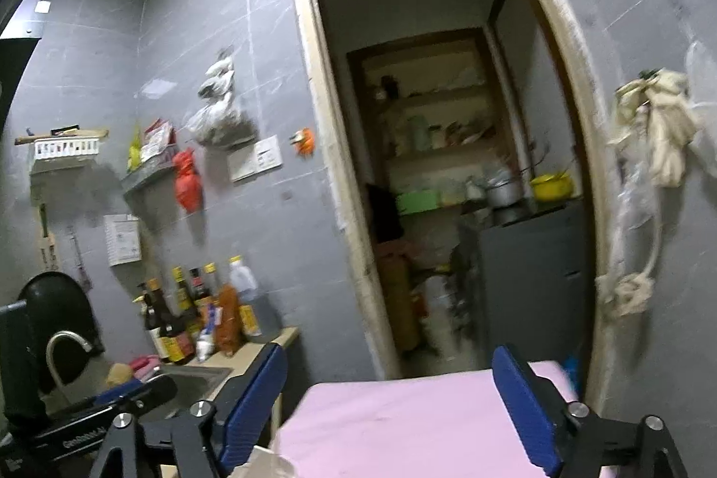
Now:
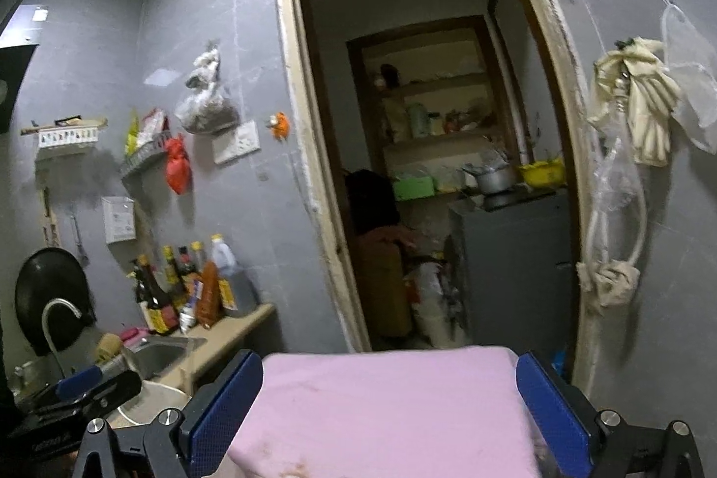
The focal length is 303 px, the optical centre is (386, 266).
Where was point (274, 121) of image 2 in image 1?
[299, 137]
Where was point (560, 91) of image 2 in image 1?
[579, 112]
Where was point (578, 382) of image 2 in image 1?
[593, 386]
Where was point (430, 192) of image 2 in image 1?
[433, 205]
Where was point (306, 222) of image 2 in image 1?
[333, 243]
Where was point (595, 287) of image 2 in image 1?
[615, 299]
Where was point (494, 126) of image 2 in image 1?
[494, 139]
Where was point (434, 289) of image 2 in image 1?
[442, 302]
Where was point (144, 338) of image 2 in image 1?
[156, 367]
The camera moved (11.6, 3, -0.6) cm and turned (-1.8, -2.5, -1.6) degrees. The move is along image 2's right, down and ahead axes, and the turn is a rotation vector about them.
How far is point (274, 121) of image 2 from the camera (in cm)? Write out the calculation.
Same point in image 1: (299, 137)
Lens distortion: too large to triangulate
Depth by eye ≈ 69.1 cm
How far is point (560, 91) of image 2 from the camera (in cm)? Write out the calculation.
Same point in image 1: (579, 112)
Lens distortion: too large to triangulate
Depth by eye ≈ 60.0 cm
